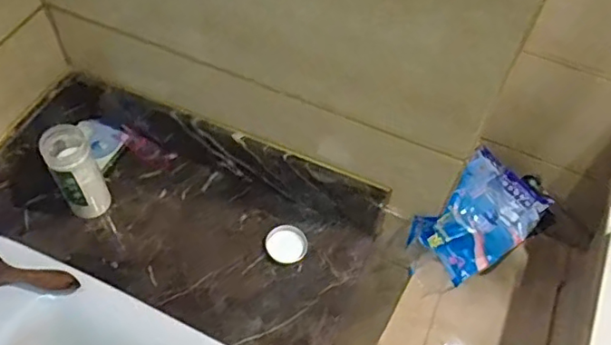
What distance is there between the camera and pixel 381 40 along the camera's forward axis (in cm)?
58.8

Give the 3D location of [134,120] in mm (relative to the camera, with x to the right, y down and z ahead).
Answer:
(-265, -81, 883)

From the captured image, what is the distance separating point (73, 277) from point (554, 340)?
1108 millimetres

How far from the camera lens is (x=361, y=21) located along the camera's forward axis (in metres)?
0.58

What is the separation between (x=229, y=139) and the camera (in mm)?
817

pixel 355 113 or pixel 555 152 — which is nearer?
pixel 355 113

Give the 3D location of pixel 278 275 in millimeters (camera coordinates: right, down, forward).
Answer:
(-37, 143, 793)

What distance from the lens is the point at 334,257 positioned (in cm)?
82.9

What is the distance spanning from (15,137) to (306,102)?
0.42m

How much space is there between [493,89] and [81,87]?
2.020 feet

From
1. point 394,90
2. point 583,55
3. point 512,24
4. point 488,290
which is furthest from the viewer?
point 488,290

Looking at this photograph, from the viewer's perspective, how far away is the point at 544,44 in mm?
1133

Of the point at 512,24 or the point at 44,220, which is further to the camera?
the point at 44,220

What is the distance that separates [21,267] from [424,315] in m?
0.99

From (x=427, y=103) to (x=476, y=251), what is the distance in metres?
0.28

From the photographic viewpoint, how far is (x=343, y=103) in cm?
67.2

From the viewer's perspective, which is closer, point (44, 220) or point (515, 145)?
point (44, 220)

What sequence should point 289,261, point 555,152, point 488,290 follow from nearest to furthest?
point 289,261
point 555,152
point 488,290

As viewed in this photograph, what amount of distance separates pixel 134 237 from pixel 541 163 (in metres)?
0.96

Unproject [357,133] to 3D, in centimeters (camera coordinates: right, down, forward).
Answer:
(6.7, -4.9, 73.1)

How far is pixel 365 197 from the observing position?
779 millimetres

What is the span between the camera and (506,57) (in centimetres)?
54.6

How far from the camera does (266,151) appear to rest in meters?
0.79
